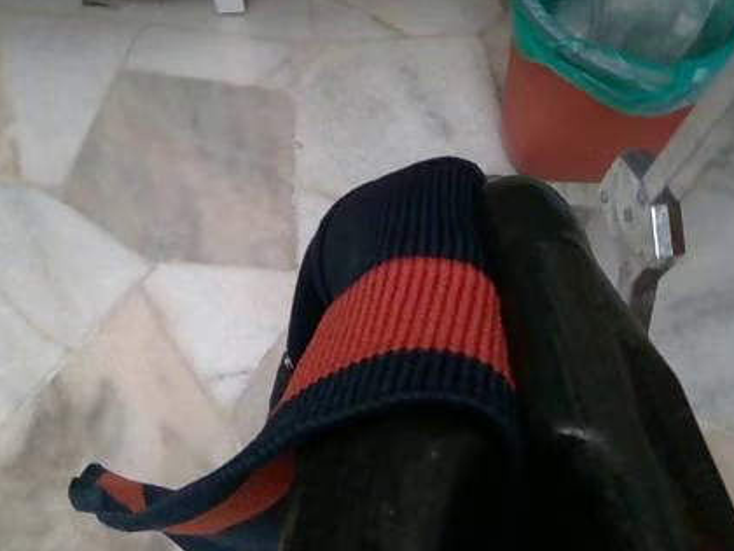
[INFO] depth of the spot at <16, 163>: 855 millimetres
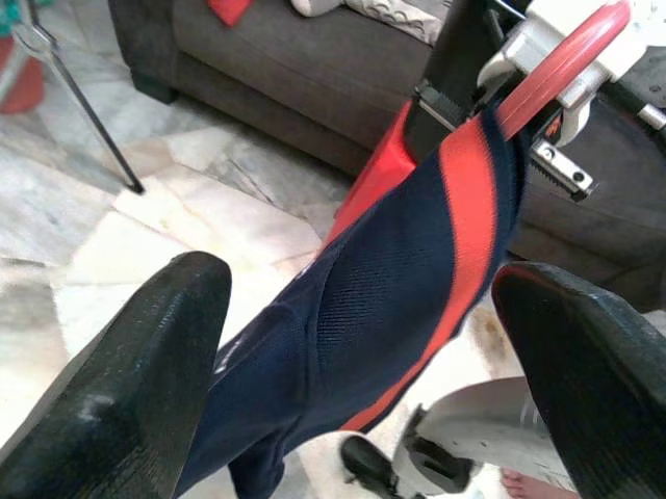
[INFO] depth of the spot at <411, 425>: 535 millimetres
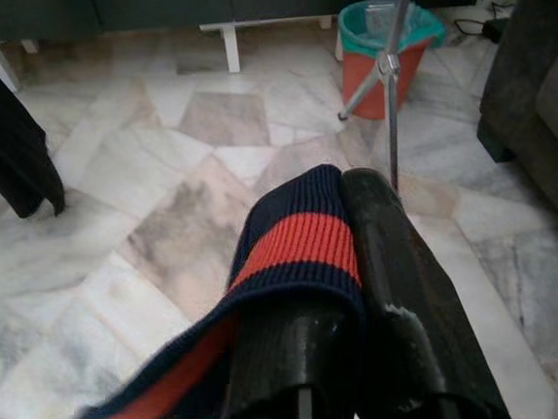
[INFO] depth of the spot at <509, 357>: 776 millimetres
